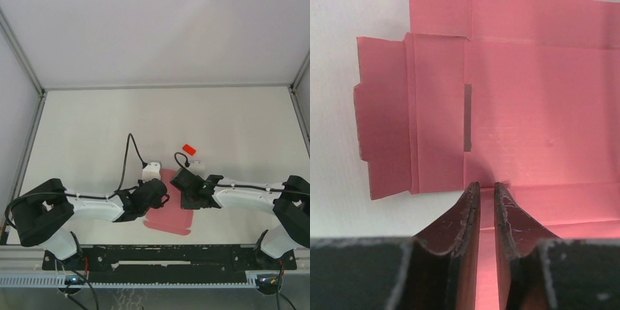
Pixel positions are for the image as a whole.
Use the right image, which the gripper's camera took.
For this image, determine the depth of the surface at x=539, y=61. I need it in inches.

5.7 inches

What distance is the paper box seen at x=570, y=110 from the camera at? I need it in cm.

15.0 centimetres

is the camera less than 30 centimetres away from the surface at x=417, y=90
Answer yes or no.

yes

